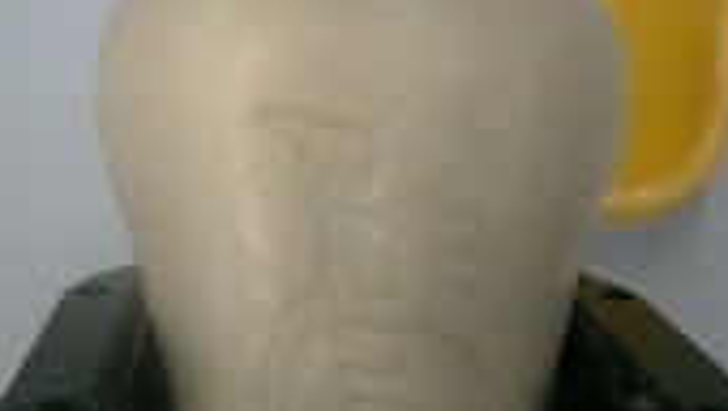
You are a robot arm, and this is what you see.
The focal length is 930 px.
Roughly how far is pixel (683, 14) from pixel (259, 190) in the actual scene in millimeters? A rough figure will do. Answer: 146 mm.
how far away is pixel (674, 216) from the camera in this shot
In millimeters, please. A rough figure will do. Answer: 224 mm.
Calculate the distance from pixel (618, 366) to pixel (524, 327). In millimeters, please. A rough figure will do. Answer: 12 mm.
